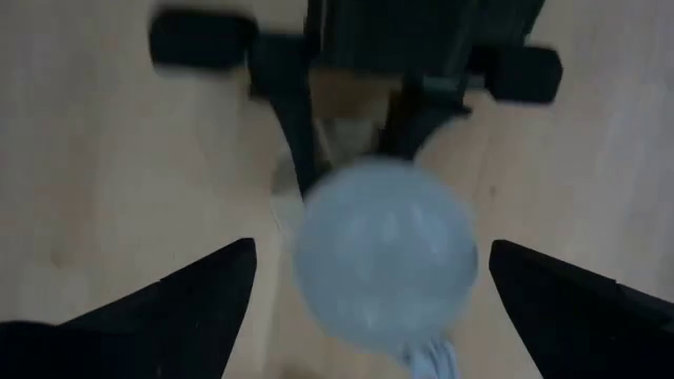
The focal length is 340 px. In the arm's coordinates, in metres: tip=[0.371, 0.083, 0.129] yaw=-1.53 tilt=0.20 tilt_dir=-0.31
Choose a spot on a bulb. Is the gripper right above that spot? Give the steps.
Bulb: pixel (384, 262)
Spot straight below the gripper: (371, 248)
Offset right in the image ≈ 0.005 m
Offset up in the image ≈ -0.005 m
Image right, in the arm's axes = (cos(yaw), sin(yaw)) = (cos(-1.53), sin(-1.53)) = (0.041, -0.999)
Image up, in the arm's axes = (-sin(yaw), cos(yaw)) = (0.999, 0.041)
Move = offset right × image right + offset up × image up = 0.005 × (0.041, -0.999) + (-0.005) × (0.999, 0.041) = (-0.005, -0.005) m
New position = tip + move = (0.371, 0.083) + (-0.005, -0.005) = (0.366, 0.078) m
Distance to move = √((-0.005)² + (-0.005)²) = 0.007 m
Lined up (within 0.02 m)? 0.007 < 0.02, so yes
